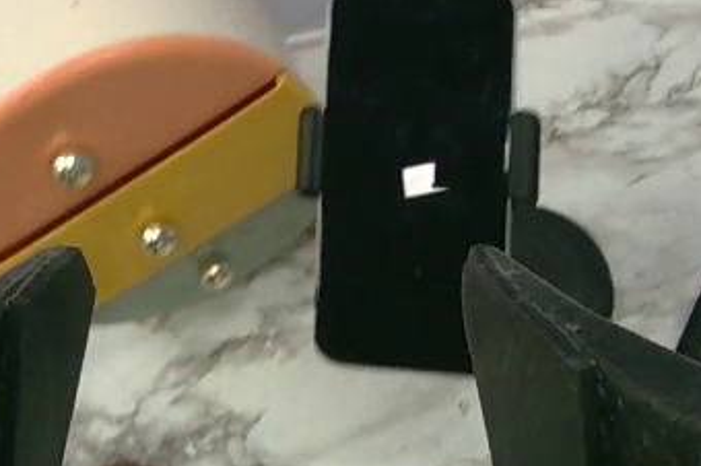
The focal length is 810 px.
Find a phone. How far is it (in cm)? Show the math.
Pixel: (417, 93)
Edge pixels: (320, 172), (505, 181)
Span in the image = √((505 - 320)² + (181 - 172)²) = 185 px
Actual span ≈ 6.8 cm
Depth = focal length × actual span / span in the image = 810 × 6.8 / 185 = 29.8 cm
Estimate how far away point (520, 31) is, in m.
0.578
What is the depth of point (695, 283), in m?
0.459
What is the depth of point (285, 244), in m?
0.539
